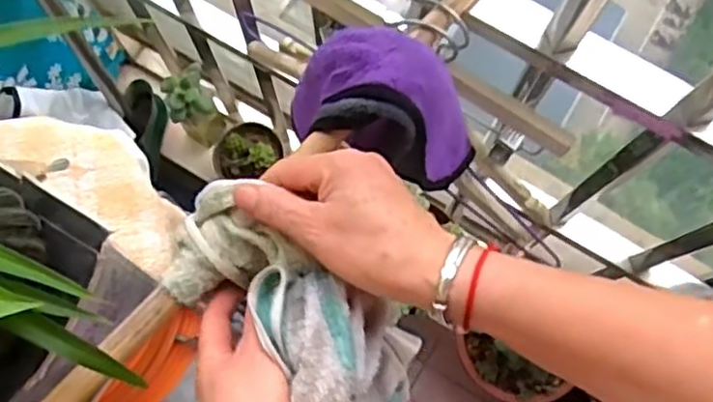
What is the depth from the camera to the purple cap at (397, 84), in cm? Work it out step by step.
Edges: (297, 83), (474, 154)
True size parallel to the image plane: about 13.3 cm
Apparent size = sqrt((474 - 297)^2 + (154 - 83)^2) = 191 px
Focal length: about 710 px
Distance = focal length * true size / apparent size = 710 * 13.3 / 191 = 49.4 cm
